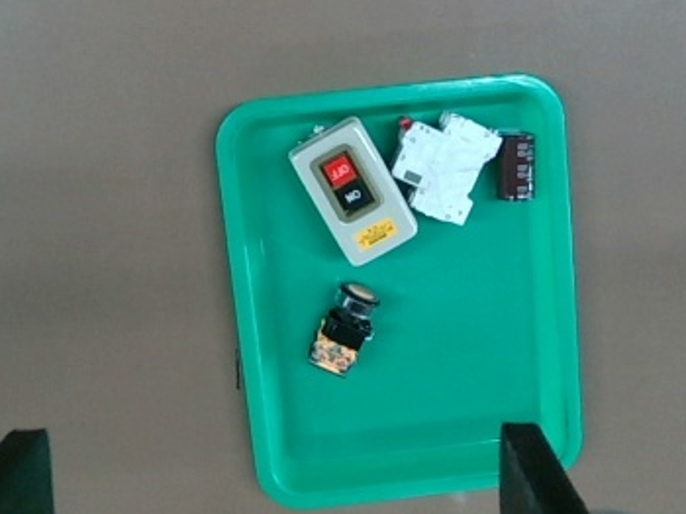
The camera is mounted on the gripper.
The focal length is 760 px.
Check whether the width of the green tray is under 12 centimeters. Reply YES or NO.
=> NO
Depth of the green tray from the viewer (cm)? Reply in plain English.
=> The camera sees the green tray at a depth of 62 centimeters.
